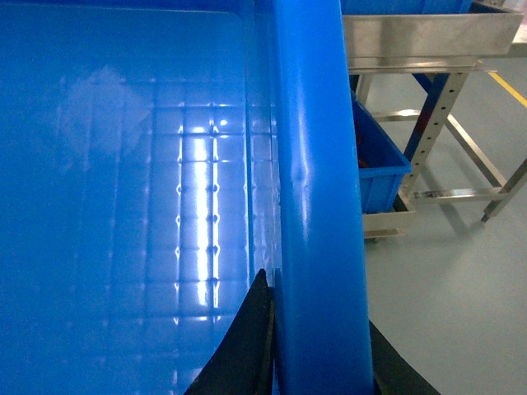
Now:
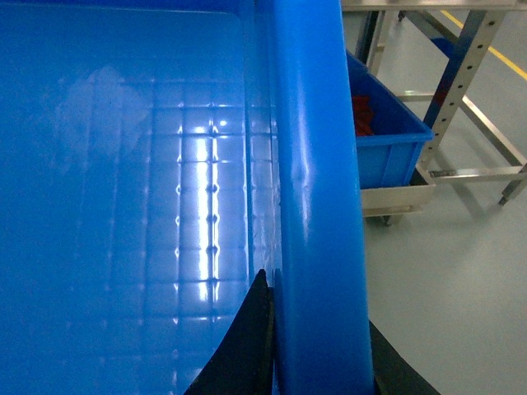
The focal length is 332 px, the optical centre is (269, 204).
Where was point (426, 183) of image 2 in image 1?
[407, 209]
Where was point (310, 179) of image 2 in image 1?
moved
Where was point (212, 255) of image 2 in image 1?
moved
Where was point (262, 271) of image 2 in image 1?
on the gripper
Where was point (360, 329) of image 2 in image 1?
on the gripper
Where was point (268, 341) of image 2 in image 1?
on the gripper
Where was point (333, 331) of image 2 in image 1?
on the gripper
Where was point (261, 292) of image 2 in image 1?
on the gripper
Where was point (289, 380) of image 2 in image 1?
on the gripper
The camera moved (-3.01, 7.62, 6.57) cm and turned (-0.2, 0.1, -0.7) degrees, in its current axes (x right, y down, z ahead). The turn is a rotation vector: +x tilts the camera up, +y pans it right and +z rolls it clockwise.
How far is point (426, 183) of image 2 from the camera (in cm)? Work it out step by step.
Match in image 1: (407, 209)
Lens distortion: small
Without the rotation = (407, 209) rotated by (0.2, -0.1, 0.7) degrees = (406, 210)
Shift in y = 210 - 183 = 27 px
Pixels from centre = 210 - 204 = 6 px
Depth = (focal length * move down - pixels from centre * move ahead) / shift = (332 * 7.62 - 6 * 6.57) / 27 = (2529.84 - 39.42) / 27 = 2490.42 / 27 = 92.2 cm
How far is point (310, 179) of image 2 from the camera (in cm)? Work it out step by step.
Match in image 1: it moved, so can't triangulate
Depth ≈ 6.9 cm
